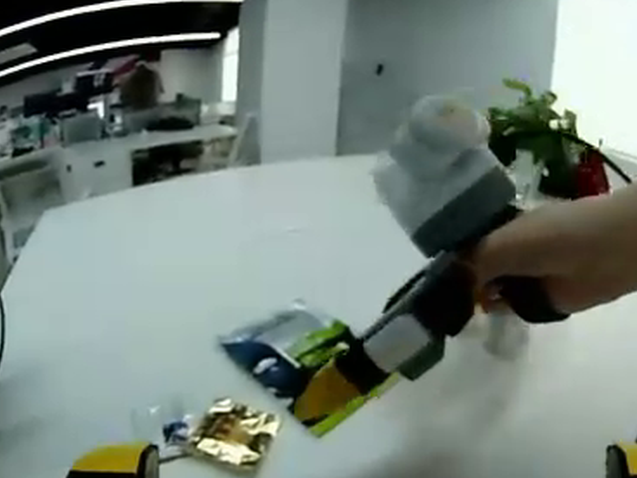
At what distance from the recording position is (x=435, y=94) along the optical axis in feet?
9.559

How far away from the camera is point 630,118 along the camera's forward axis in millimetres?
1649

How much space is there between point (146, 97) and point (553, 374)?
4.363m

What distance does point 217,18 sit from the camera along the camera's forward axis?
530.1 centimetres

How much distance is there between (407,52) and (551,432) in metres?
3.477

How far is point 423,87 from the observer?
3.009 metres

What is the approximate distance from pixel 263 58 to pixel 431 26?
4.851 ft

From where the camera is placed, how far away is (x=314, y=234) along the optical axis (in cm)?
62.8

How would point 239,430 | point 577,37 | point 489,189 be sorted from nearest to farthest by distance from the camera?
point 489,189 → point 239,430 → point 577,37

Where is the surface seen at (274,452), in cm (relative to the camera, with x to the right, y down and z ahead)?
(-3.8, 15.5, 23.7)

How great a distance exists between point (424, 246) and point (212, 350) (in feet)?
0.820

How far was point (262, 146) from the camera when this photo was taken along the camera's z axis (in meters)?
2.945

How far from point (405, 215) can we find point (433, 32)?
3302mm

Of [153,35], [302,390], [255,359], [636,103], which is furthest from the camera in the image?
[153,35]

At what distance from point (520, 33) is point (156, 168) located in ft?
10.624

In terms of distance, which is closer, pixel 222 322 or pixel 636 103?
pixel 222 322

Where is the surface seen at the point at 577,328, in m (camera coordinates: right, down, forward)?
(0.313, 0.103, 0.356)

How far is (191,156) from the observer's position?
325.6cm

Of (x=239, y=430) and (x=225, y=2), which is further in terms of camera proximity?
(x=225, y=2)

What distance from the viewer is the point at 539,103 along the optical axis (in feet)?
3.101

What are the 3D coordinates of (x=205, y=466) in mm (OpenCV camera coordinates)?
(-91, 160, 223)

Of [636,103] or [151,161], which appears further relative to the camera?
[151,161]

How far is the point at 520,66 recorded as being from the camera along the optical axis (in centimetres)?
222.0
